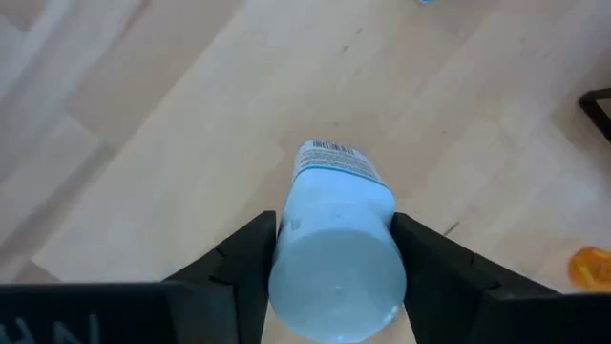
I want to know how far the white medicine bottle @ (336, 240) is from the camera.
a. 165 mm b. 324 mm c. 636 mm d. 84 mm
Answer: d.
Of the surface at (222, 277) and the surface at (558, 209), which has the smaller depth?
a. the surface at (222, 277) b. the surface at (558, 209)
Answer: a.
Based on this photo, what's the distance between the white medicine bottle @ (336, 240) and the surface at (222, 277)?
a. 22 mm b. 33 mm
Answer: b.
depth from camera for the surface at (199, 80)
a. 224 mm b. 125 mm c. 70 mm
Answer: a.
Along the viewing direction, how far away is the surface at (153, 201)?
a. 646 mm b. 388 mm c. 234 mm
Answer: c.
